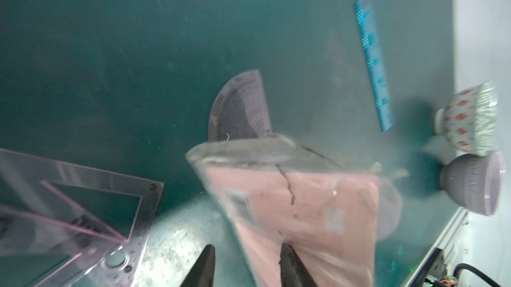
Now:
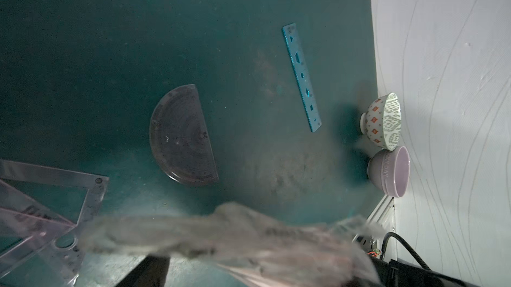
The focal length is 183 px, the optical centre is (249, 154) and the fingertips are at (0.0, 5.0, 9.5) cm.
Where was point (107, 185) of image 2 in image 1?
[162, 193]
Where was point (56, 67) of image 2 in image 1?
[109, 46]
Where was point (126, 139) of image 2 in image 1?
[183, 137]
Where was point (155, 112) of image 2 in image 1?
[215, 103]
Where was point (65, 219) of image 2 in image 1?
[116, 232]
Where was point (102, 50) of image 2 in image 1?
[160, 25]
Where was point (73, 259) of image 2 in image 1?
[124, 282]
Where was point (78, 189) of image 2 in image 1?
[130, 197]
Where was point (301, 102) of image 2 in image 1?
[372, 94]
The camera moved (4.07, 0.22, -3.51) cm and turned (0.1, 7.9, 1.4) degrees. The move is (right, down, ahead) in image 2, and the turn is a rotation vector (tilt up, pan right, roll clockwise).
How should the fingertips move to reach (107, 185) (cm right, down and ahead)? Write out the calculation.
Same point in image 1: (162, 193)
Lens distortion: small
Without the rotation = (162, 193) rotated by (-0.1, -7.9, -1.4) degrees = (130, 199)
Shift in x = 130 - 107 = 23 px
Pixels from centre = 130 - 249 = -119 px
Depth = (focal length × move right - pixels from centre × move ahead) / shift = (183 × 4.07 - (-119) × (-3.51)) / 23 = (744.81 - 417.69) / 23 = 327.12 / 23 = 14.2 cm
Right of the camera = (x - centre x) × depth / focal length = (107 - 249) × 14.2 / 183 = -11.0 cm
Down from the camera = (y - centre y) × depth / focal length = (185 - 154) × 14.2 / 183 = 2.4 cm
From the fingertips = (right, down, depth) - fingertips = (-11.0, 2.4, 14.2) - (0.0, 5.0, 9.5) = (-11.0, -2.6, 4.7) cm
Between the fingers? no
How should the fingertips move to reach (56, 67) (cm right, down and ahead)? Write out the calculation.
Same point in image 1: (109, 46)
Lens distortion: small
Without the rotation = (109, 46) rotated by (-0.1, -7.9, -1.4) degrees = (61, 37)
Shift in y = 37 - 67 = -30 px
Pixels from centre = 37 - 154 = -117 px
Depth = (focal length × move down - pixels from centre × move ahead) / shift = (183 × 0.22 - (-117) × (-3.51)) / (-30) = (40.26 - 410.67) / (-30) = -370.41 / (-30) = 12.3 cm
Right of the camera ≈ -13.0 cm
Down from the camera ≈ -5.5 cm
From the fingertips = (right, down, depth) - fingertips = (-13.0, -5.5, 12.3) - (0.0, 5.0, 9.5) = (-13.0, -10.5, 2.8) cm
Between the fingers? no
